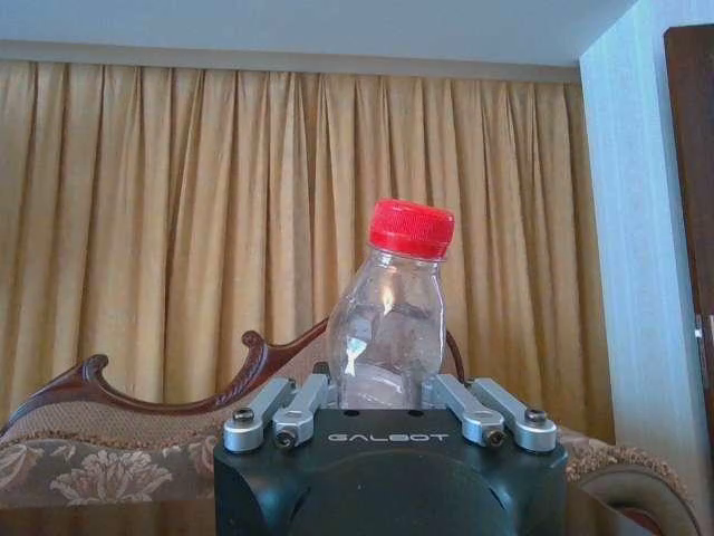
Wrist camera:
The surface at (270, 112) is how far from the surface at (588, 102)? I need it in meters. Just the number.

1.57

Is the surface at (655, 428) farther from the camera than the surface at (270, 112), or is it the other way around?

surface at (270, 112)

From where this photo was taken, how far away is the surface at (561, 116)? I need it in meters. Just the number.

2.51

